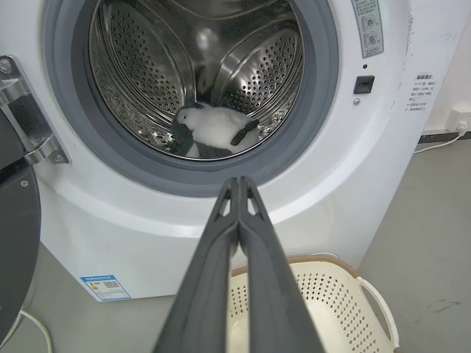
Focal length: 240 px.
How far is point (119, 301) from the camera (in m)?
0.569
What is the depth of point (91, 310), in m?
0.557
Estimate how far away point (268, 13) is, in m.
0.578
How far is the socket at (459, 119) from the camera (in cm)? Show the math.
Physical span ≈ 10.5 cm
Opposite edges: (455, 131), (466, 106)
Span in pixels = sqrt((466 - 455)^2 + (131 - 106)^2) = 27 px
Depth = focal length * physical span / span in pixels = 240 * 10.5 / 27 = 93.3 cm
